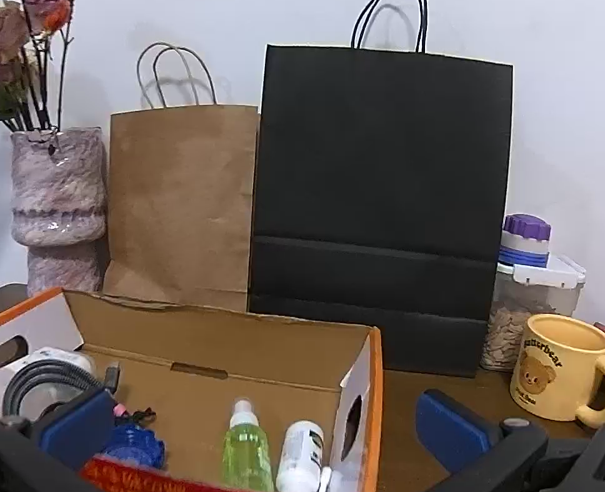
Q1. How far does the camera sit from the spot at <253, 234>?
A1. I'd estimate 48.6 centimeters.

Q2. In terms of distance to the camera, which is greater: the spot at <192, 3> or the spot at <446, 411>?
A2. The more distant is the spot at <192, 3>.

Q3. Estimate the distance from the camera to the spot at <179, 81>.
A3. 57.8 centimeters from the camera.

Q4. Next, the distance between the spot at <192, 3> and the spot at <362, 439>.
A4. Somewhere around 56.1 centimeters.

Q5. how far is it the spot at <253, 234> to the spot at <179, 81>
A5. Best guess: 25.3 centimeters.

